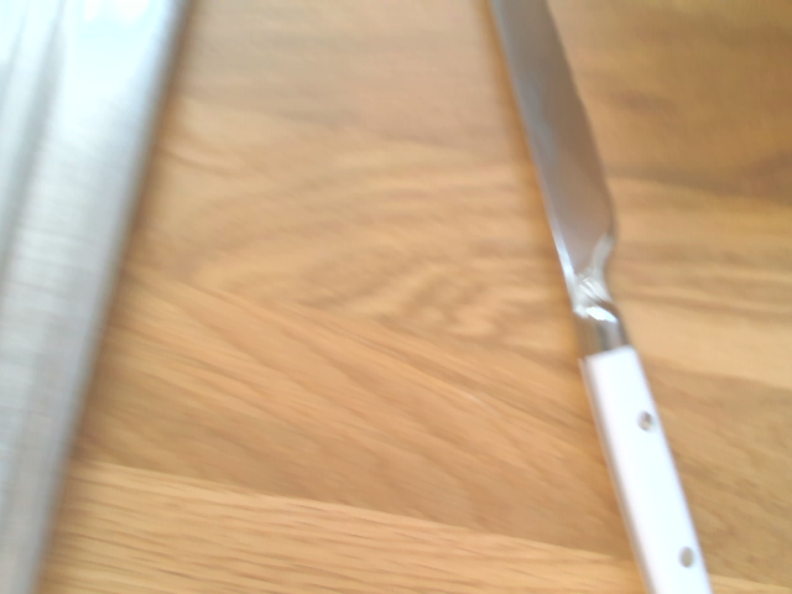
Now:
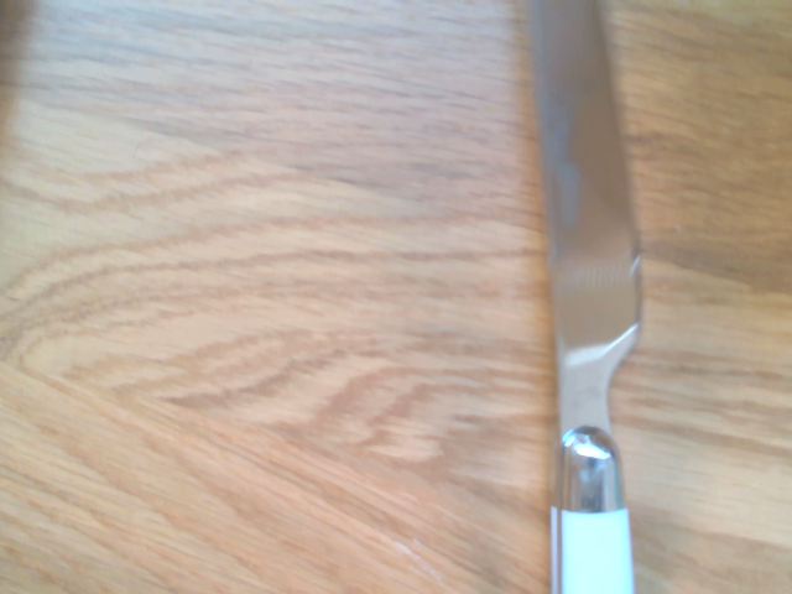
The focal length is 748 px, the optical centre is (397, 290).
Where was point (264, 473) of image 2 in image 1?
[369, 350]
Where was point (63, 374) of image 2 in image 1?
[225, 287]
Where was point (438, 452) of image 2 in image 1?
[494, 328]
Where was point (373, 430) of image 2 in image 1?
[445, 315]
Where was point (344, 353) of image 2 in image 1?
[422, 262]
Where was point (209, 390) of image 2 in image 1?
[327, 293]
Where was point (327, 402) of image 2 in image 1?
[411, 297]
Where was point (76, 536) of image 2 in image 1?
[239, 401]
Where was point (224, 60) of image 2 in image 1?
[325, 63]
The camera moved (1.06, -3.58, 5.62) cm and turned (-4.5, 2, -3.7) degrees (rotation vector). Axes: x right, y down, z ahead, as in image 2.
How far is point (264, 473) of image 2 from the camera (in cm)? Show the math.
Same point in image 1: (369, 350)
Lens distortion: small
Corrected for the turn = (369, 350) rotated by (4.5, -2, 3.7) degrees = (341, 288)
Disparity in y = 288 - 473 = -185 px
Pixels from centre = 288 - 290 = -2 px
Depth = (focal length * move down - pixels from centre * move ahead) / disparity = (748 * (-3.58) - (-2) * 5.62) / (-185) = (-2677.84 - (-11.24)) / (-185) = -2666.6 / (-185) = 14.4 cm
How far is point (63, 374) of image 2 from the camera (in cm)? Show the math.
Same point in image 1: (225, 287)
Lens distortion: small
Corrected for the turn = (225, 287) rotated by (4.5, -2, 3.7) degrees = (199, 216)
Disparity in y = 216 - 374 = -158 px
Pixels from centre = 216 - 290 = -74 px
Depth = (focal length * move down - pixels from centre * move ahead) / disparity = (748 * (-3.58) - (-74) * 5.62) / (-158) = (-2677.84 - (-415.88)) / (-158) = -2261.96 / (-158) = 14.3 cm
